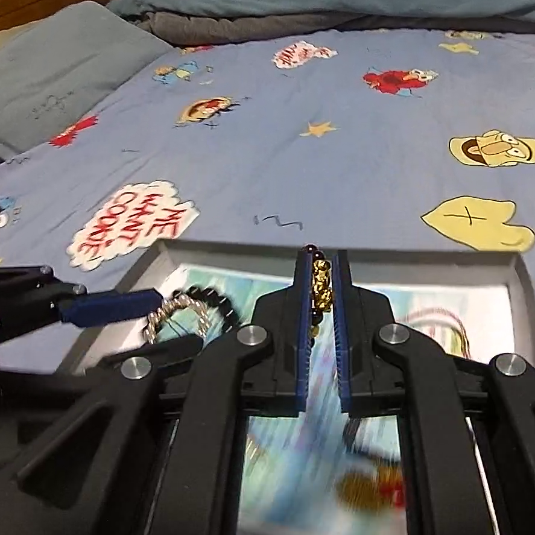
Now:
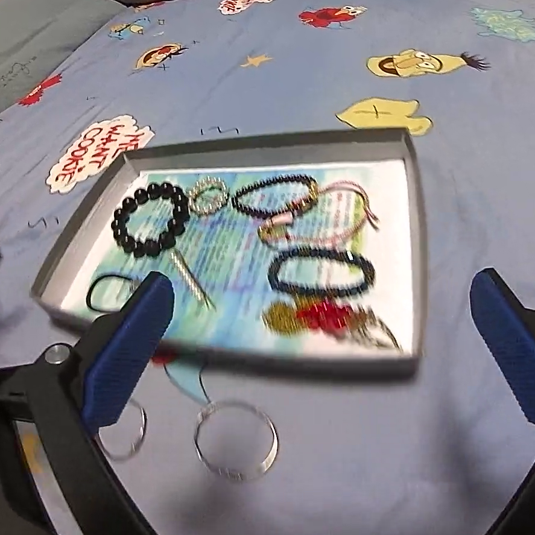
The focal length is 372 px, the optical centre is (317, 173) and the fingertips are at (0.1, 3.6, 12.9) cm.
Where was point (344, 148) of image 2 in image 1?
[440, 271]
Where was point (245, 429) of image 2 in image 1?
out of view
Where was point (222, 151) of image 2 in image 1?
[283, 258]
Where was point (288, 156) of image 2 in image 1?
[369, 275]
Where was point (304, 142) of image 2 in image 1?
[393, 260]
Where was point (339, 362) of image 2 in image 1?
out of view
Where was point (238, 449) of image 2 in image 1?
out of view
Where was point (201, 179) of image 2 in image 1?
[255, 288]
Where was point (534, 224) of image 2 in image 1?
out of view
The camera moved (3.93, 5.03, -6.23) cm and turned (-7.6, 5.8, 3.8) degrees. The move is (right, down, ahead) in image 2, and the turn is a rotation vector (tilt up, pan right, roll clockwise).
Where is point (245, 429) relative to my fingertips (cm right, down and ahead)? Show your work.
Match in image 1: out of view, so can't triangulate
Depth by eye ≈ 16.7 cm
Right of the camera ≈ -4.0 cm
Down from the camera ≈ 14.2 cm
Offset = (right, down, depth) - fingertips = (-4.0, 14.2, 16.7) - (0.1, 3.6, 12.9) = (-4.1, 10.6, 3.8) cm
Is that point where the fingertips would close? no
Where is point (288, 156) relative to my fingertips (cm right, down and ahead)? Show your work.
Match in image 1: (369, 275)
Lens distortion: small
With the camera's turn undone = (369, 275) rotated by (7.6, -5.8, -3.8) degrees = (335, 221)
Parallax in y = 221 - 156 = 65 px
Pixels from centre = 221 - 173 = 48 px
Depth = (focal length × move down - pixels from centre × move ahead) / parallax = (372 × 5.03 - 48 × (-6.23)) / 65 = (1871.16 - (-299.04)) / 65 = 2170.2 / 65 = 33.4 cm
Right of the camera = (x - centre x) × depth / focal length = (288 - 317) × 33.4 / 372 = -2.6 cm
Down from the camera = (y - centre y) × depth / focal length = (156 - 173) × 33.4 / 372 = -1.5 cm
Offset = (right, down, depth) - fingertips = (-2.6, -1.5, 33.4) - (0.1, 3.6, 12.9) = (-2.7, -5.1, 20.5) cm
Is that point where the fingertips would close? no
